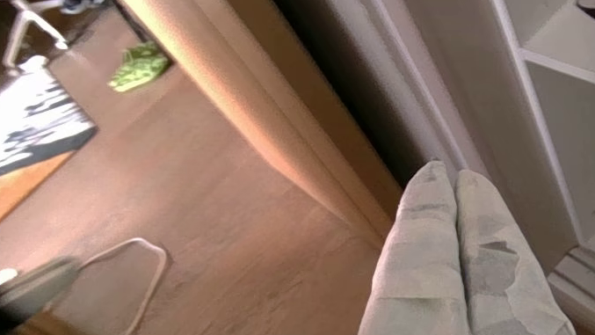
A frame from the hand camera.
How far off is pixel (47, 36) from pixel (556, 224) (m)?
3.12 m
whether pixel (156, 284) is farther from the viewer than pixel (158, 165)
Nope
i need the depth for pixel (77, 61)
I need it in m.
3.22 m
